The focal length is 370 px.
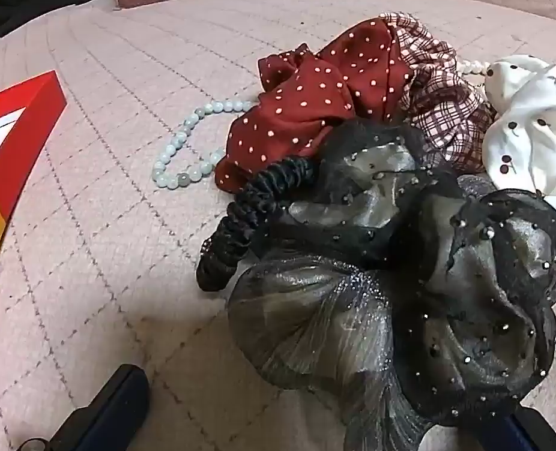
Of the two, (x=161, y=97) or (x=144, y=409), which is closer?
(x=144, y=409)

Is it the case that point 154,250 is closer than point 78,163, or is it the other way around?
point 154,250

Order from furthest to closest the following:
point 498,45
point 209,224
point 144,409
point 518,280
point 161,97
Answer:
1. point 498,45
2. point 161,97
3. point 209,224
4. point 144,409
5. point 518,280

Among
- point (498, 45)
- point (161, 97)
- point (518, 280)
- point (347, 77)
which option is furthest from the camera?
point (498, 45)

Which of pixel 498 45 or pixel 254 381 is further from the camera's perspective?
pixel 498 45

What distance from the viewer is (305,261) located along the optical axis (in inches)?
3.37

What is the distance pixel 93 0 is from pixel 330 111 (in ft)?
1.861

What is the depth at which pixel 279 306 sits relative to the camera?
3.29 inches

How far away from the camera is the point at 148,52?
257 millimetres

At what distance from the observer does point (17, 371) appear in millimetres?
101

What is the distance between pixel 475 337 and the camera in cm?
6.6

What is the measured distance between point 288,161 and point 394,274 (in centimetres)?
3.9

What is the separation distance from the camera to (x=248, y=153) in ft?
0.370

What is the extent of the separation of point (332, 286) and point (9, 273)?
0.140m

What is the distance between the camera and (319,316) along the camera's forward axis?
8.0cm

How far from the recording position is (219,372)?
103 mm

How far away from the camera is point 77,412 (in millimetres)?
76

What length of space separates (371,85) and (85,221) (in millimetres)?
127

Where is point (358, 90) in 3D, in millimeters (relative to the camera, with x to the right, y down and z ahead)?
(27, -47, 119)

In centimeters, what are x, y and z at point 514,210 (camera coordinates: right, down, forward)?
(5.6, -0.5, 7.5)

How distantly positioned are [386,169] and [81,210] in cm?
13.1

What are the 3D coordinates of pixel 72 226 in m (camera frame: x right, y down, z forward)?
(-0.091, -0.002, 0.145)
